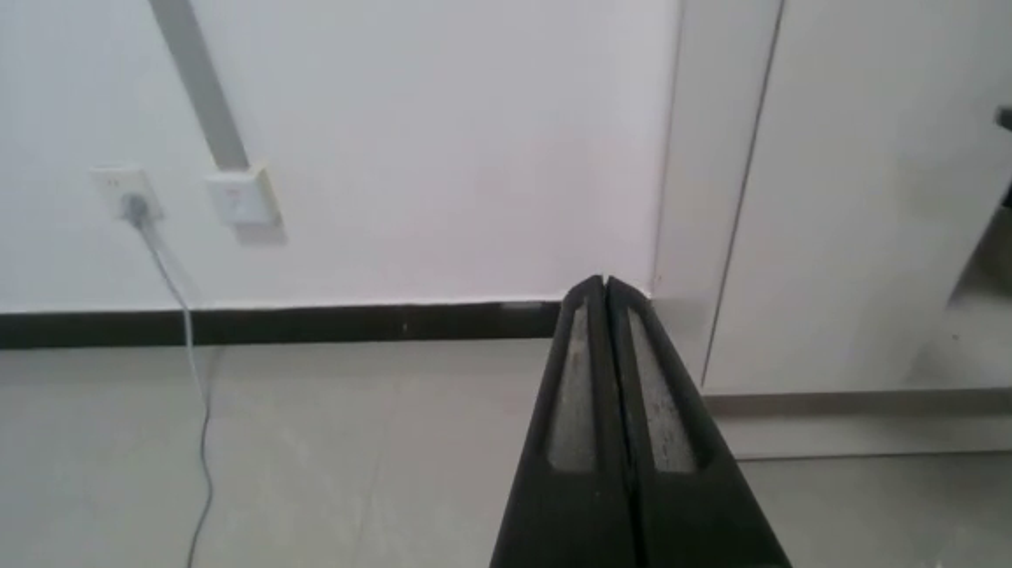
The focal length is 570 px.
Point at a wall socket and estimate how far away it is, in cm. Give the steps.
Pixel: (241, 197)
Endpoints: (233, 170), (251, 227)
Size in pixels = sqrt((251 - 233)^2 + (227 - 170)^2) = 60 px
True size: about 6.8 cm
Distance from the camera = focal length * true size / size in pixels = 570 * 6.8 / 60 = 64.6 cm
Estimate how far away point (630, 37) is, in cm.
58.9
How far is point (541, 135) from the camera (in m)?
0.65
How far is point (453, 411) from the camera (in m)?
0.72
